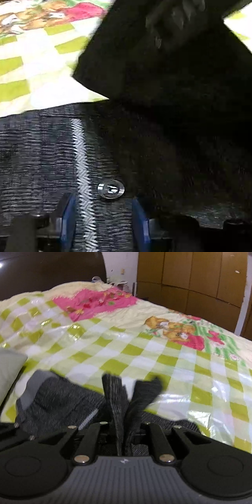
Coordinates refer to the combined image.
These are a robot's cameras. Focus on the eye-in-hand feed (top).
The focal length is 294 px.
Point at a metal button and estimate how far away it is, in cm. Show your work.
Position in the image: (110, 188)
Edges: (97, 192), (124, 187)
Span in pixels = sqrt((124 - 97)**2 + (192 - 187)**2) = 27 px
Physical span ~ 1.6 cm
Distance = focal length * physical span / span in pixels = 294 * 1.6 / 27 = 17.4 cm
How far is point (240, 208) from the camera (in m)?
0.151
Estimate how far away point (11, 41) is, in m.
0.521
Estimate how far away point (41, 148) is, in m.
0.192
